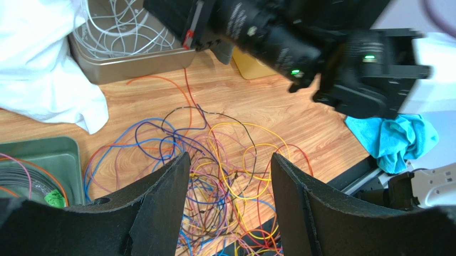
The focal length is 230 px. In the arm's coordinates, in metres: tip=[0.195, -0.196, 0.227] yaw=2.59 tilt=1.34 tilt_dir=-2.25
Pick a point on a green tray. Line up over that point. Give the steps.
Green tray: pixel (51, 152)
Spot straight below the gripper: (158, 200)
Error right in the image ≈ -0.137 m
Error up in the image ≈ 0.045 m
Image right, in the arm's axes = (cos(yaw), sin(yaw)) = (cos(2.59), sin(2.59)) = (-0.852, 0.524)
Image up, in the arm's axes = (-sin(yaw), cos(yaw)) = (-0.524, -0.852)
Move = error right × image right + error up × image up = -0.137 × (-0.852, 0.524) + 0.045 × (-0.524, -0.852) = (0.093, -0.110) m
Target = tip + move = (0.195, -0.196) + (0.093, -0.110) = (0.288, -0.306) m
Length of the move = √(0.093² + (-0.110)²) = 0.144 m
Lined up before moving (within 0.02 m)? 0.144 ≥ 0.02, so no
